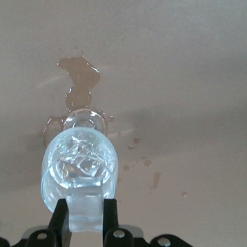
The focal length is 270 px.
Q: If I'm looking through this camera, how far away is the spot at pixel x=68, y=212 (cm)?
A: 14.8 cm
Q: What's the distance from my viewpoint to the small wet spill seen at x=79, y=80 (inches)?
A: 15.5 in
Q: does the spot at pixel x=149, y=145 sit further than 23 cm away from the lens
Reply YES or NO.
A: YES
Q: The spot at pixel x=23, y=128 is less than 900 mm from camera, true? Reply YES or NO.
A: YES
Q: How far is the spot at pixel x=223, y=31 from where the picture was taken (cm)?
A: 40.1 cm
